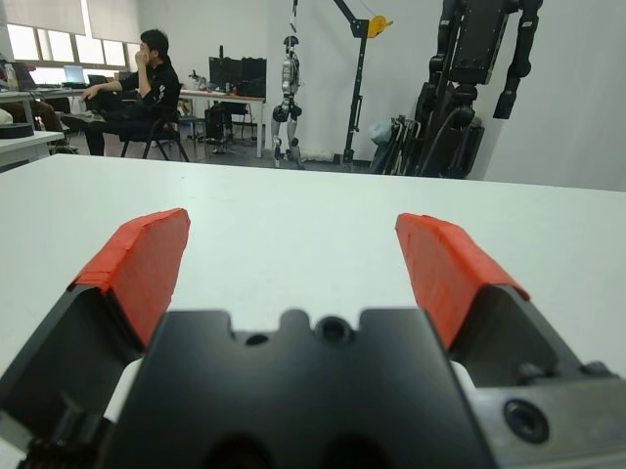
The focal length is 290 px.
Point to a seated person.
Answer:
(137, 92)

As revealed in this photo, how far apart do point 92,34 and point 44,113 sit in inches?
96.76

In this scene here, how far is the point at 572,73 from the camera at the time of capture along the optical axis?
1921 mm

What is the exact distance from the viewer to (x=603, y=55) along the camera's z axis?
1821 mm

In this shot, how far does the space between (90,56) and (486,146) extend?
17.500ft

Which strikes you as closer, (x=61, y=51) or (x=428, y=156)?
(x=428, y=156)

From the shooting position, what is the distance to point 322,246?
0.338 metres

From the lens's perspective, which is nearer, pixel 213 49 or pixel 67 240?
pixel 67 240

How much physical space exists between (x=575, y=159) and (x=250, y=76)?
11.109 ft

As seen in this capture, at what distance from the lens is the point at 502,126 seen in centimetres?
217.5

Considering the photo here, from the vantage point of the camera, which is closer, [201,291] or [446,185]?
[201,291]

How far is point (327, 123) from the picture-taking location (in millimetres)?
3600

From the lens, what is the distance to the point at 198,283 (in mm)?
260

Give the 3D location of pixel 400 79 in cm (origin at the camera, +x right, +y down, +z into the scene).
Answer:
(117.9, -184.4, 326.6)

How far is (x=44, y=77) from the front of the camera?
3780 millimetres

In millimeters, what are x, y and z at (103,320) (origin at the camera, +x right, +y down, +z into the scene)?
(-48, 19, 74)

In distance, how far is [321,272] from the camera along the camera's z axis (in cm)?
29.4

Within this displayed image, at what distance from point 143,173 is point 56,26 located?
5.305m
